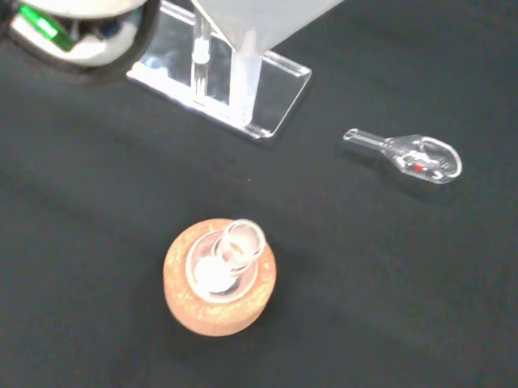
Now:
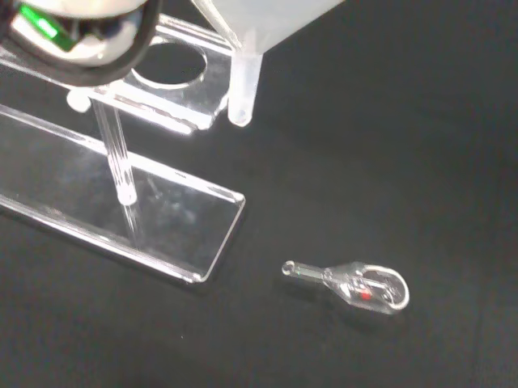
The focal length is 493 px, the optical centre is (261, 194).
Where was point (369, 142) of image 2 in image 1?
[428, 40]
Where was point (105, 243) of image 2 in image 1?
[180, 95]
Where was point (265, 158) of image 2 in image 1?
[329, 42]
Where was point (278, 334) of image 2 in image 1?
[337, 189]
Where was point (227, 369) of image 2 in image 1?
[290, 211]
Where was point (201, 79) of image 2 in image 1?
out of view
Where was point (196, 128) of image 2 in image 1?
out of view
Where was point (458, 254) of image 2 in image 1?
[505, 144]
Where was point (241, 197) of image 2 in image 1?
[307, 71]
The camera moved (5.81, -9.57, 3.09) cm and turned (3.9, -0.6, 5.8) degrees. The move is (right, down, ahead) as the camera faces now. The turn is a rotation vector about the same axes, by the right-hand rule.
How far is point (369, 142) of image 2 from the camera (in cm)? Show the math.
In image 1: (428, 40)
Lens distortion: small
Corrected for the turn = (428, 40) rotated by (-3.9, 0.6, -5.8) degrees = (416, 60)
Disparity in y = 60 - 142 = -82 px
Pixels from centre = 60 - 194 = -134 px
Depth = (focal length · move down - pixels from centre · move ahead) / disparity = (493 · (-9.57) - (-134) · 3.09) / (-82) = (-4718.01 - (-414.06)) / (-82) = -4303.95 / (-82) = 52.5 cm
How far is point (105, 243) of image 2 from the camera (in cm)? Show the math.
In image 1: (180, 95)
Lens distortion: small
Corrected for the turn = (180, 95) rotated by (-3.9, 0.6, -5.8) degrees = (178, 138)
Disparity in y = 138 - 243 = -105 px
Pixels from centre = 138 - 194 = -56 px
Depth = (focal length · move down - pixels from centre · move ahead) / disparity = (493 · (-9.57) - (-56) · 3.09) / (-105) = (-4718.01 - (-173.04)) / (-105) = -4544.97 / (-105) = 43.3 cm
